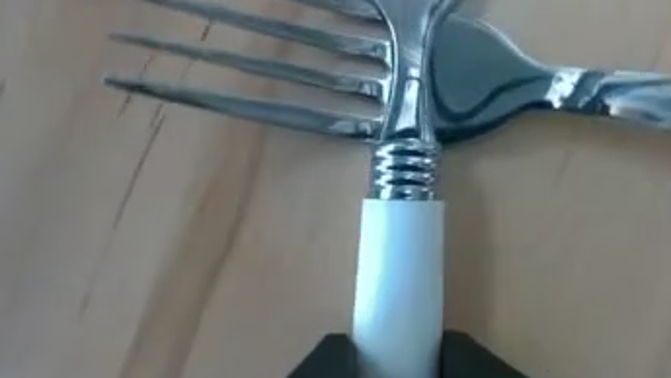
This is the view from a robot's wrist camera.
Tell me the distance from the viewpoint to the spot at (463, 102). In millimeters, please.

Approx. 94 mm

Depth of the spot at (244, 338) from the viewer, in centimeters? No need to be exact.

Approx. 10 cm

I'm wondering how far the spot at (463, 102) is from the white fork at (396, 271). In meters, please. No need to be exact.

Approx. 0.03 m

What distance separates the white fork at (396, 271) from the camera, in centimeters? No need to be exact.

Approx. 9 cm

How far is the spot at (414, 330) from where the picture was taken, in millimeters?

Approx. 91 mm

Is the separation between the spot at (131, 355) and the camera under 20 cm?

Yep

